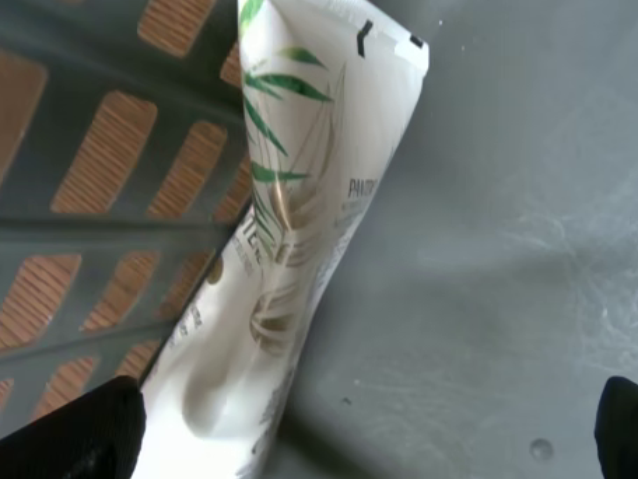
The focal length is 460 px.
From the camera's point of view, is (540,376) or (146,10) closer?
(146,10)

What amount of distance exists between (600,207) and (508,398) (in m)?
0.07

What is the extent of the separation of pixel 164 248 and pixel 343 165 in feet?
0.17

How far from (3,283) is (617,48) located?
0.531 feet

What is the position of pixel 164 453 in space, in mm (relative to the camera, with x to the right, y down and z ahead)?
(-42, 59, 128)

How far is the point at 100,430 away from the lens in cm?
8.8

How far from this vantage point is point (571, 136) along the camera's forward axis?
0.13 metres

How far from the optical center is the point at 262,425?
134 mm

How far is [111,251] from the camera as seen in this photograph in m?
0.11

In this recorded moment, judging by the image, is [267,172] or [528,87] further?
[528,87]

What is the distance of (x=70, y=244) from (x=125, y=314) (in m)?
0.03

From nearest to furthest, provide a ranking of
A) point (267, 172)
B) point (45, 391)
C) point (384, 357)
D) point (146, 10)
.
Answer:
point (146, 10), point (267, 172), point (45, 391), point (384, 357)

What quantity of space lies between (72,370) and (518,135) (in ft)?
0.47

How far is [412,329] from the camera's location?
14.7 centimetres

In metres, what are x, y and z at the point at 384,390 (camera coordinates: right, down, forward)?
(0.022, 0.051, 0.152)

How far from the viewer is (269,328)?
0.401 feet

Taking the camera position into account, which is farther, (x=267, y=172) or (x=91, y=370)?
(x=91, y=370)

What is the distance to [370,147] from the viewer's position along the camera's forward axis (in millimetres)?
115

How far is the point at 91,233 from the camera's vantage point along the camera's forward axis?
105 millimetres

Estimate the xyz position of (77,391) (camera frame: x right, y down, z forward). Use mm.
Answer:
(-68, 43, 135)

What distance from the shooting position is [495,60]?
0.431ft

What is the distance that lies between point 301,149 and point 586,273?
0.09 meters

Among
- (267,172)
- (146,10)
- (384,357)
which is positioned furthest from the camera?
(384,357)
